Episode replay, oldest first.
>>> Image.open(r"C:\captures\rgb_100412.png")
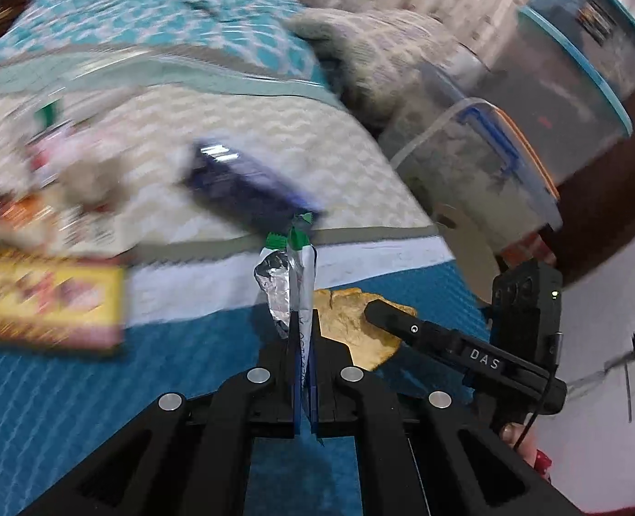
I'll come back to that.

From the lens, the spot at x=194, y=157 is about 197 mm away.
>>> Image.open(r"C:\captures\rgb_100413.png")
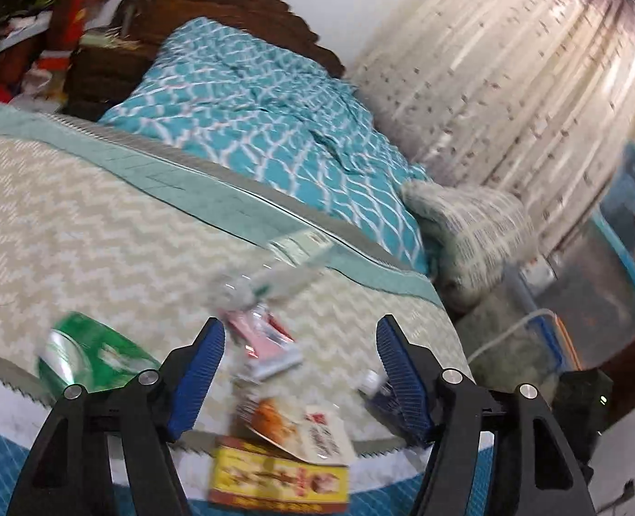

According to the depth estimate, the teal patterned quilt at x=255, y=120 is 835 mm from the camera.
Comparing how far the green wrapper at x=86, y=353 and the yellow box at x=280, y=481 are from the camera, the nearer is the green wrapper.
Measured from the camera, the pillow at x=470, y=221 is 737 mm away.
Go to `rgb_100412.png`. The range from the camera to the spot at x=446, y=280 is 352 mm.
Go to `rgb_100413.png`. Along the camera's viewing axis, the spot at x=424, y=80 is 1496 mm out.
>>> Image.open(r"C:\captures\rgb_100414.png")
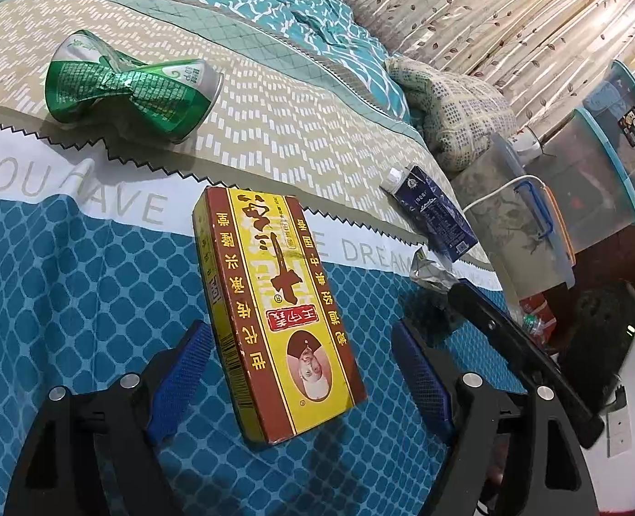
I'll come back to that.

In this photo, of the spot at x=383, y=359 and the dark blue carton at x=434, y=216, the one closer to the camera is the spot at x=383, y=359.
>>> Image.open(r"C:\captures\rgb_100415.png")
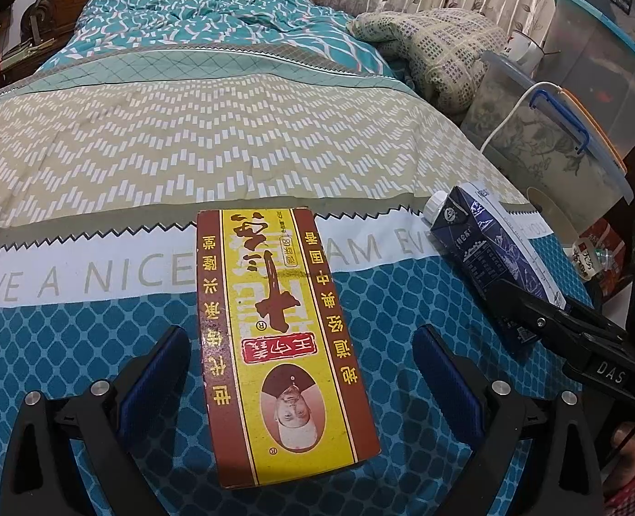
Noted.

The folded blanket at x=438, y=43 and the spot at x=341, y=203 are 628 mm apart.
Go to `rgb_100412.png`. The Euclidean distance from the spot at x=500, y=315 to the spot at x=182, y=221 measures 275 mm.
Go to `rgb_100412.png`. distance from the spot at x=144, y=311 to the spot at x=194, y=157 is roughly 123 mm
